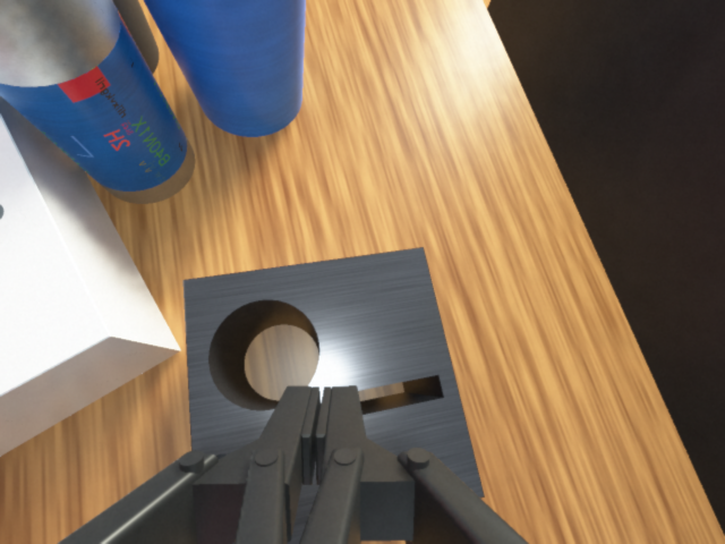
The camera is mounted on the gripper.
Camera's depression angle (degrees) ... 72 degrees
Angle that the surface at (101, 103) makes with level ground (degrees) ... 90 degrees
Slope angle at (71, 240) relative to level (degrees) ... 90 degrees
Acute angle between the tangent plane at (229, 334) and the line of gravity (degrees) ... 0 degrees
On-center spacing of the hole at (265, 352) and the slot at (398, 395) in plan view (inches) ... 2.1 inches
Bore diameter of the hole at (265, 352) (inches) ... 1.6 inches
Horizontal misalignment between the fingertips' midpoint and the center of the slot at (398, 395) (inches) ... 1.1 inches
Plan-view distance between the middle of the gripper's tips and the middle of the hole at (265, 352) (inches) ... 1.1 inches
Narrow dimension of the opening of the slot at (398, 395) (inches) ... 0.3 inches
